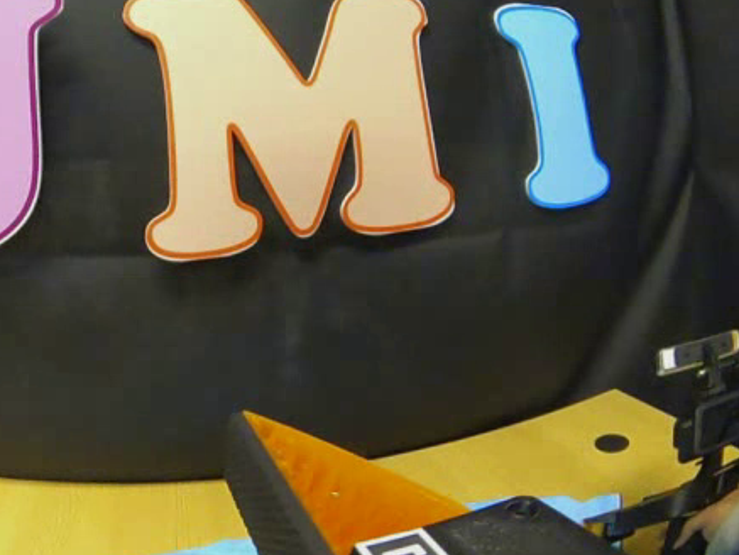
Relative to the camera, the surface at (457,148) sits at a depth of 0.580 m.
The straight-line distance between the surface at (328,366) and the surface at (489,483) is 0.263 m.
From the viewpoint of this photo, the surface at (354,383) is 0.600 m away.
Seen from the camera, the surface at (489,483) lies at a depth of 0.592 m.
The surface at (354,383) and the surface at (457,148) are 0.303 m apart.
